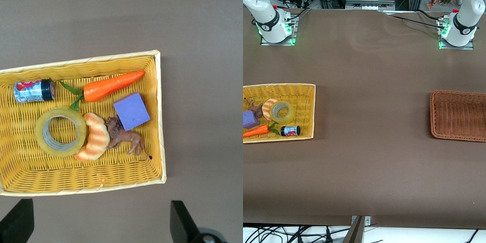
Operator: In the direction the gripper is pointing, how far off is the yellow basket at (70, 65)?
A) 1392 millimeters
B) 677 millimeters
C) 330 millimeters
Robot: C
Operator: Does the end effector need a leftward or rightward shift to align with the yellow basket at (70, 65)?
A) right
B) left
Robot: B
